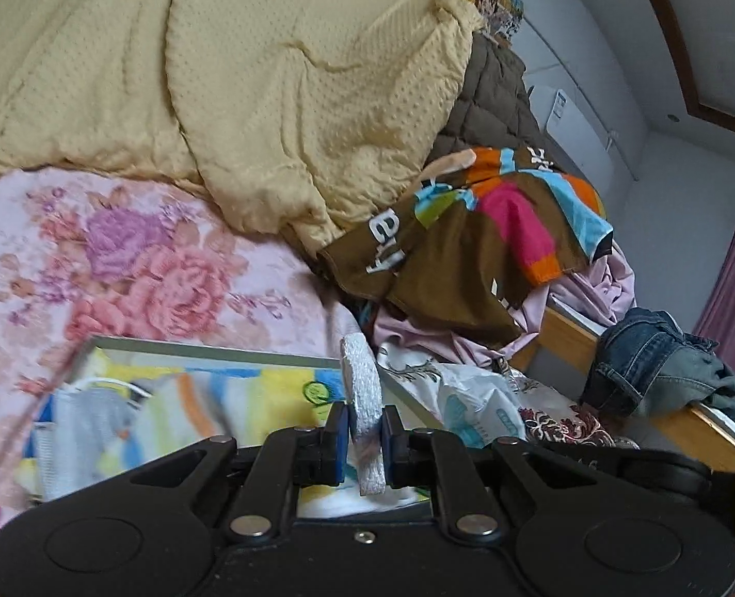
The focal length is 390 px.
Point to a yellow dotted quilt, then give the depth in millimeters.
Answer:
(236, 85), 677 millimeters

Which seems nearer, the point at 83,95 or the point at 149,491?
the point at 149,491

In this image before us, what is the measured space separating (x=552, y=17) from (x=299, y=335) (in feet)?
6.14

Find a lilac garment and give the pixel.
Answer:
[597, 285]

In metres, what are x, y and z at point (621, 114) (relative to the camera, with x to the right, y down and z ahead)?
(1.650, -1.235, 1.912)

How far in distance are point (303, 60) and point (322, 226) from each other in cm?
47.8

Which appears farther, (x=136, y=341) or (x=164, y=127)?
(x=164, y=127)

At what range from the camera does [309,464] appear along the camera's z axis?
0.10 m

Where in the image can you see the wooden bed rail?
(712, 430)

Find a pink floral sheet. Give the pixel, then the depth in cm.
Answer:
(117, 260), 42.2 cm

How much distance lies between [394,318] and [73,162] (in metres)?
0.55

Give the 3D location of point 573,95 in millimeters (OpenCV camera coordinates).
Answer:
(1069, -1078, 1609)

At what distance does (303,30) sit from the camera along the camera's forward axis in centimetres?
76.0

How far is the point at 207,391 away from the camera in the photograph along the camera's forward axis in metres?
0.20

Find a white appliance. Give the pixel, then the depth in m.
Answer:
(577, 120), 1.430 m

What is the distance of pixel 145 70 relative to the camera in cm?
54.2

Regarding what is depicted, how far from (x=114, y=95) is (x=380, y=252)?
54.6 cm

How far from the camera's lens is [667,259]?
2107mm

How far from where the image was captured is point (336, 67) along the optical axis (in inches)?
30.80

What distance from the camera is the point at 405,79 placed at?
26.19 inches

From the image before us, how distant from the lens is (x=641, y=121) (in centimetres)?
209.0

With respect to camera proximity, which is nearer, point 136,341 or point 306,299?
point 136,341
